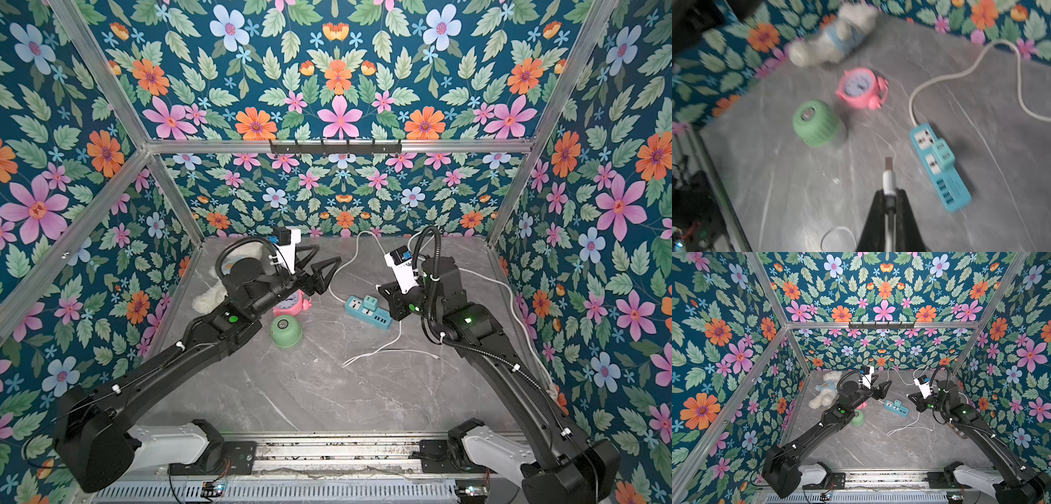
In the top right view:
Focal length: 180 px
3D dist the grinder at (816, 123) to the pink clock at (860, 87) (mm): 172
the grinder at (816, 123) maximum length (mm): 124
the pink clock at (860, 87) camera range (mm): 499
